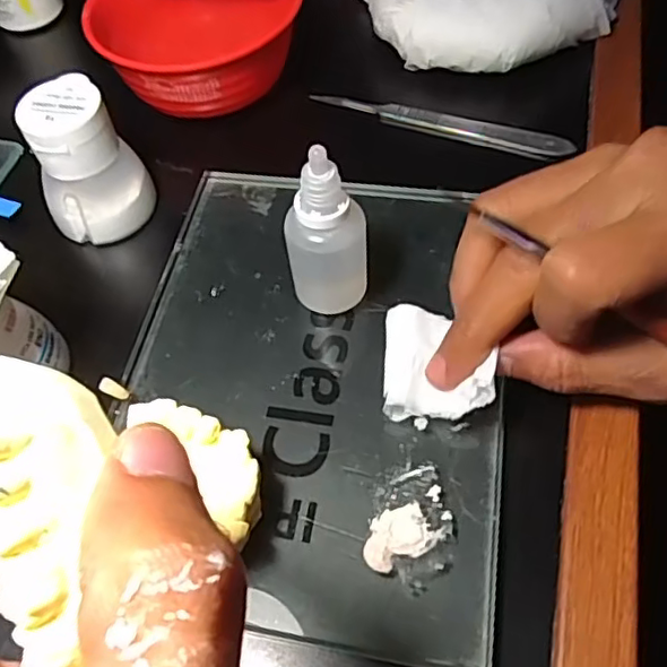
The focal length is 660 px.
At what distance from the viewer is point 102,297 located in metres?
0.339

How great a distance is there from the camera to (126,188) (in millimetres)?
316

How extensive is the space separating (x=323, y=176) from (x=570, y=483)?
0.138 m

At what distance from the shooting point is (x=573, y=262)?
19.3 centimetres

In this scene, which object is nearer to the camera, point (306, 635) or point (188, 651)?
point (188, 651)

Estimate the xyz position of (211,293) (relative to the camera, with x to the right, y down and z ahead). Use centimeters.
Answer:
(-5.3, -1.7, 28.5)

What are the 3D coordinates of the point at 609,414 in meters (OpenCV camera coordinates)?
(0.103, 0.030, 0.252)

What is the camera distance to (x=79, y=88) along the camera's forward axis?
0.283 metres

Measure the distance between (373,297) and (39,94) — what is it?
0.552 ft

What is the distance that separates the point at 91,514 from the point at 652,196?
182 mm

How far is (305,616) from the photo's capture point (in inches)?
8.61

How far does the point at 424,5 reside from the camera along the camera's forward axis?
0.346m

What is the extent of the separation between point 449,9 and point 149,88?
15.9 cm

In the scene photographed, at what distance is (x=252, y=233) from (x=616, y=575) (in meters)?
0.201

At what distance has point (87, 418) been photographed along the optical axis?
0.104 m

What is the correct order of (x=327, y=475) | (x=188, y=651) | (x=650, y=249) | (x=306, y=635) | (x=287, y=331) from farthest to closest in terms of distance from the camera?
1. (x=287, y=331)
2. (x=327, y=475)
3. (x=306, y=635)
4. (x=650, y=249)
5. (x=188, y=651)

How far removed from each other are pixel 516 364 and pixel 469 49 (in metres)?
0.194

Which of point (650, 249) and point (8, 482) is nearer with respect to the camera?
point (8, 482)

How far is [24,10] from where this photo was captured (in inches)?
15.89

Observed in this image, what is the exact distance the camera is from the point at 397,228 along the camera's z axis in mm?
308

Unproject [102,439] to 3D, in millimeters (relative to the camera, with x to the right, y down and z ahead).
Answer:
(-37, 17, 104)

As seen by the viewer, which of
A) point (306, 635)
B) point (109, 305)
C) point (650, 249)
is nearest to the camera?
point (650, 249)
